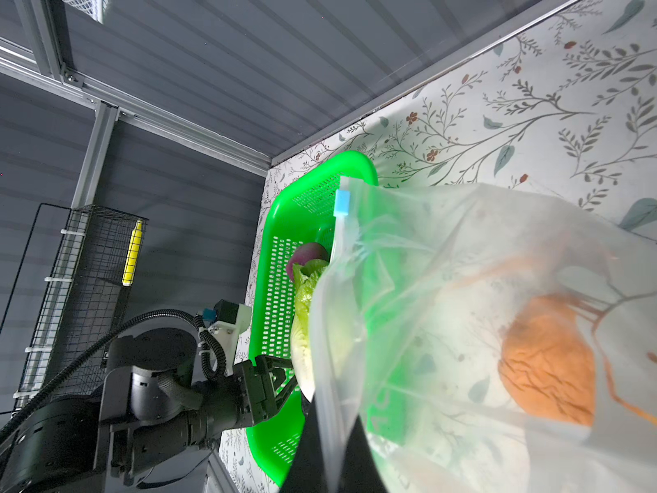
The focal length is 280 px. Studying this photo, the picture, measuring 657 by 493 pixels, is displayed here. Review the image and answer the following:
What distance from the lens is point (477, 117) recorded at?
318 millimetres

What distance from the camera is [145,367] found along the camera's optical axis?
9.52 inches

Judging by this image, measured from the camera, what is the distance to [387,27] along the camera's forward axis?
36.6cm

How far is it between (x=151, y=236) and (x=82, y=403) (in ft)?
1.567

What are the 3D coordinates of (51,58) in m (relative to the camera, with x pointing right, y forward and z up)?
(-0.491, 0.494, 0.313)

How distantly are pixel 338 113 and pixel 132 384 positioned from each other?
0.527 meters

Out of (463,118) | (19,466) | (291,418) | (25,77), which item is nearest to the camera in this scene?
(19,466)

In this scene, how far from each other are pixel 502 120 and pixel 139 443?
464 mm

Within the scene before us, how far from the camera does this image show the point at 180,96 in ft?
1.941

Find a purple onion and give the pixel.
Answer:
[306, 256]

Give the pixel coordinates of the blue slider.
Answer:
(341, 203)

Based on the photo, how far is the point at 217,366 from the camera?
32.7cm

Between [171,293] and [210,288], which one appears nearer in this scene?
[171,293]

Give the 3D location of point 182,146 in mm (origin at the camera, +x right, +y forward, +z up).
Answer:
(-373, 713, 241)

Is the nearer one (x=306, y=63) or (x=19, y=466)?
(x=19, y=466)

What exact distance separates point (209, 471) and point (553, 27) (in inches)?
39.82

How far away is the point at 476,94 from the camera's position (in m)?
0.323

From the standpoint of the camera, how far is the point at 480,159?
12.07 inches

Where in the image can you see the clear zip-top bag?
(466, 298)

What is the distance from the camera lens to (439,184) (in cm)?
34.2
